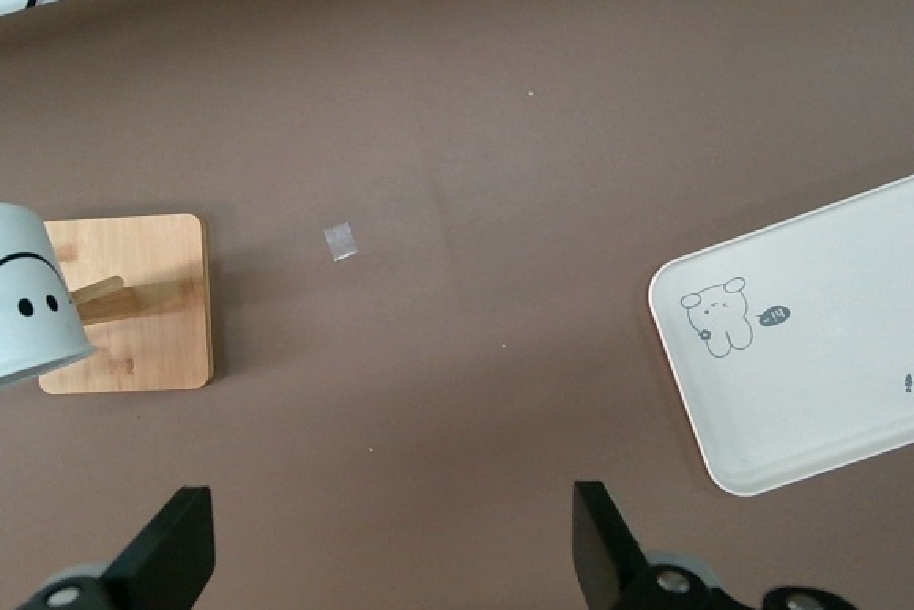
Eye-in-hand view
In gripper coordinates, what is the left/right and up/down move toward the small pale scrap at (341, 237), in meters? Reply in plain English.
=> The in-plane displacement from the gripper axis to the small pale scrap at (341, 237) amounts to 0.08 meters to the left and 0.05 meters up.
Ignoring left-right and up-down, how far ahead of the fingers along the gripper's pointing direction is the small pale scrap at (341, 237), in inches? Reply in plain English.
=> To be level with the small pale scrap at (341, 237), the gripper must still advance 16 inches.
